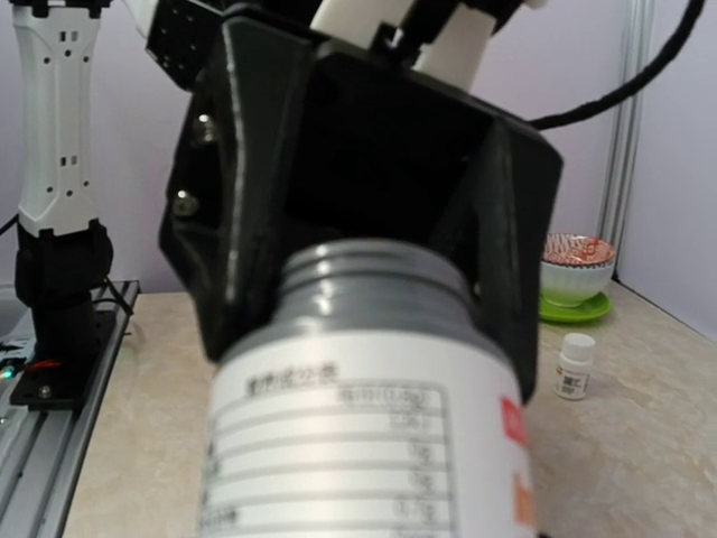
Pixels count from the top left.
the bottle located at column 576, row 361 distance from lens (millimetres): 513
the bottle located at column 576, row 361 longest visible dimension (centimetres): 6.4
